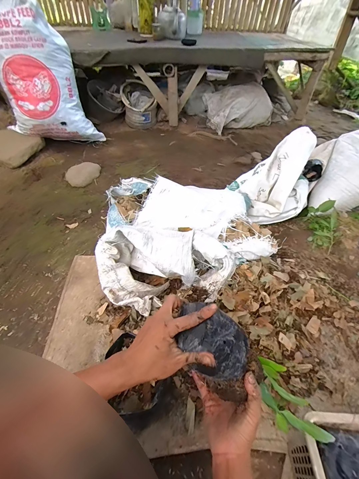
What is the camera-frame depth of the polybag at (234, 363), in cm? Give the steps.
Edge pixels: (182, 302), (333, 442)
True size across the line of sight: about 35.7 cm
Size in pixels = sqrt((333 - 182)^2 + (442 - 302)^2) = 206 px
Focal length: about 220 px
Depth = focal length * true size / size in pixels = 220 * 35.7 / 206 = 38.1 cm
